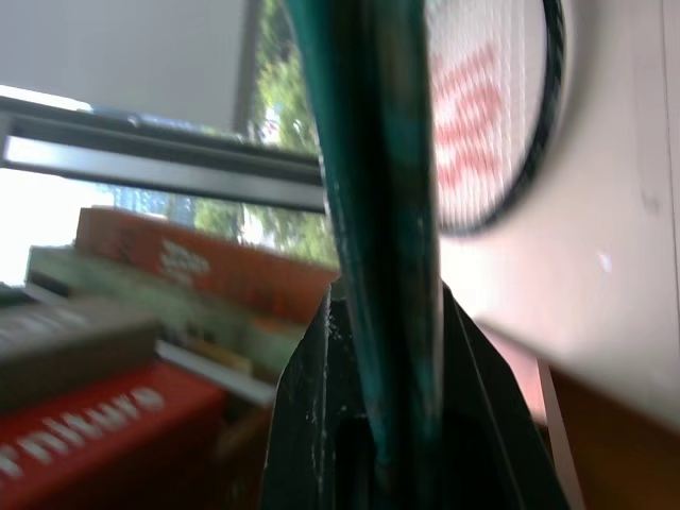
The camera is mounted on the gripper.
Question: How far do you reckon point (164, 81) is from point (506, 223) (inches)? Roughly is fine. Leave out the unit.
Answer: 23

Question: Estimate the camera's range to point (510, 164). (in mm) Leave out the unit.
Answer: 400

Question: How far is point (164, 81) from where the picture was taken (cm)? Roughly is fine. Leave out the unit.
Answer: 68

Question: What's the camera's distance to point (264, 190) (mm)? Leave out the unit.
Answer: 756

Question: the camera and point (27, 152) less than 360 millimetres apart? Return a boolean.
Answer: False

